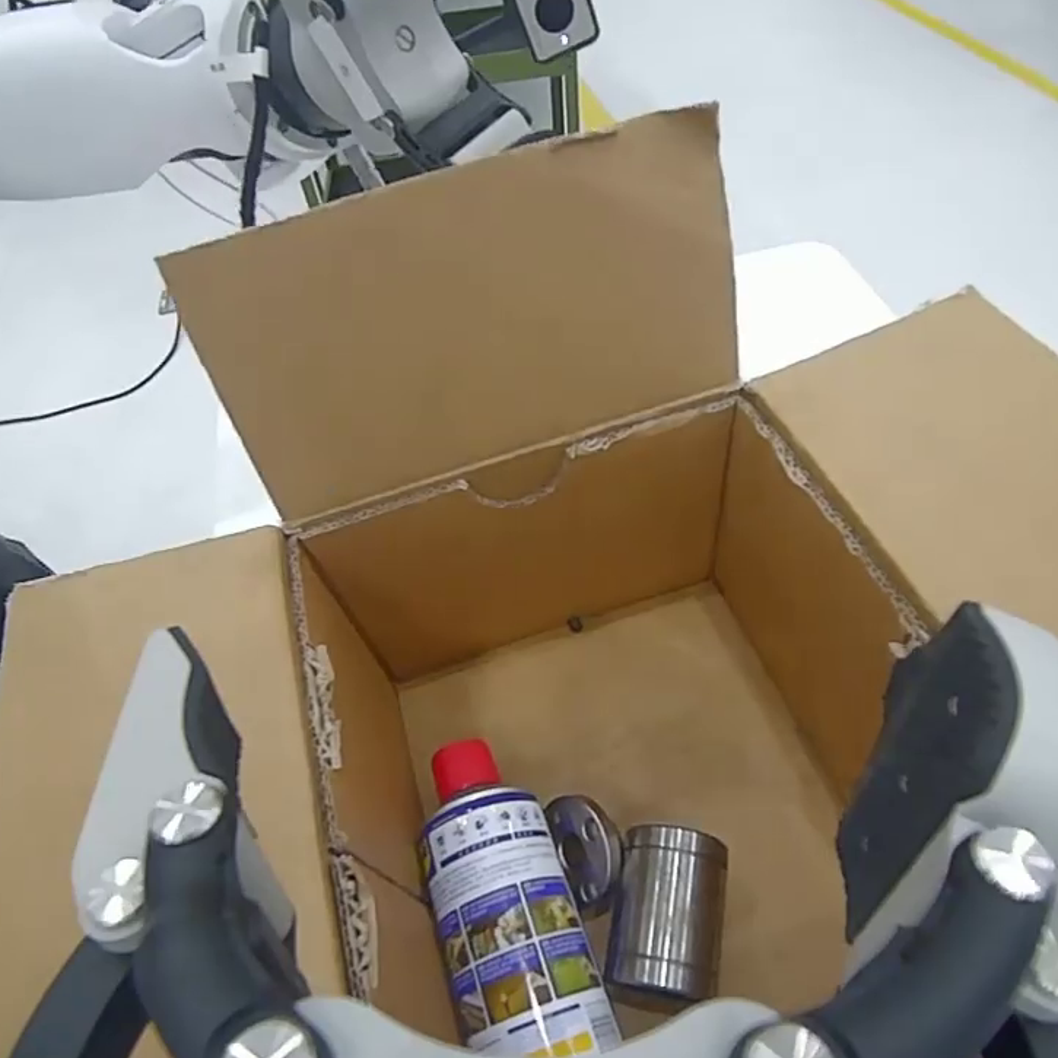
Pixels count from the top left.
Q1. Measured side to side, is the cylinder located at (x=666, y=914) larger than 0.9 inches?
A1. yes

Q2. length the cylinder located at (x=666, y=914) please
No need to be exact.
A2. 3 inches

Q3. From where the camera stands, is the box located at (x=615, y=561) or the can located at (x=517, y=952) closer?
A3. the can

